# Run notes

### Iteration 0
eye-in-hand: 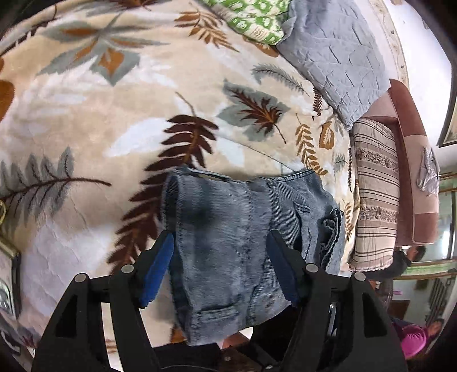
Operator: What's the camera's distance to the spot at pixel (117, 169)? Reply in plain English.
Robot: Maybe 0.138m.
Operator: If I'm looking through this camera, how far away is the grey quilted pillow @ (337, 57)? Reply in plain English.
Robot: Roughly 0.336m.
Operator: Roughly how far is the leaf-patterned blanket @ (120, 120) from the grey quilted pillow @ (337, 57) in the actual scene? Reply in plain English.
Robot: I'd say 0.600m.

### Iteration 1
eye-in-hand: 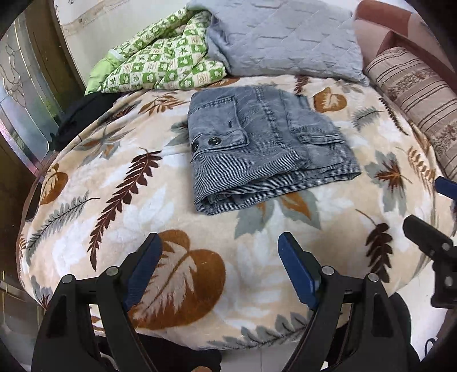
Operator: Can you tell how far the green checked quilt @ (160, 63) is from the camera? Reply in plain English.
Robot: Maybe 0.417m.
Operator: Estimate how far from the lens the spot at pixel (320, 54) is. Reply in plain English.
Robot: Its depth is about 0.394m.
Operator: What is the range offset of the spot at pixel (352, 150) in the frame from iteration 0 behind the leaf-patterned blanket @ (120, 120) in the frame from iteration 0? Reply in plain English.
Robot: I'd say 0.507m.
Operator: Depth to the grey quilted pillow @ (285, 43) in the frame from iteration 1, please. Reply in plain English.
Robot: Looks like 0.391m.
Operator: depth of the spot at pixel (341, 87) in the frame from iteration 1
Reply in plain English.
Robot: It's roughly 0.416m from the lens.
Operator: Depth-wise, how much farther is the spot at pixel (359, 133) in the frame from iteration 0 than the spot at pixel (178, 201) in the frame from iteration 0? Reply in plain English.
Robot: By about 0.490m.
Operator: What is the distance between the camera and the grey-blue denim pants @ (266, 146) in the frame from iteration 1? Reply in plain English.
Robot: Somewhere near 0.190m.
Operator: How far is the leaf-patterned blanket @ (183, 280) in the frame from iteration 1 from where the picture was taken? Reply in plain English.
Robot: It's roughly 0.171m from the lens.
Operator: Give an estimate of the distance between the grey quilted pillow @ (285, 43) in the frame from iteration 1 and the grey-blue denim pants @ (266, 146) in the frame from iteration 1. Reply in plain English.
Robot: Estimated: 0.486m.
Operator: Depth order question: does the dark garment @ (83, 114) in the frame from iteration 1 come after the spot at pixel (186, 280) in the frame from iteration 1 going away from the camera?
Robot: yes
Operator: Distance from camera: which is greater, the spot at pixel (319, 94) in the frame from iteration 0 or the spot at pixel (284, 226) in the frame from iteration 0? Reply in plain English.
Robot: The spot at pixel (319, 94) in the frame from iteration 0 is deeper.
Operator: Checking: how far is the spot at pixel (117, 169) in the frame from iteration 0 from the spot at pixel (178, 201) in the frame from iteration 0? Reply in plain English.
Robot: Roughly 0.065m.
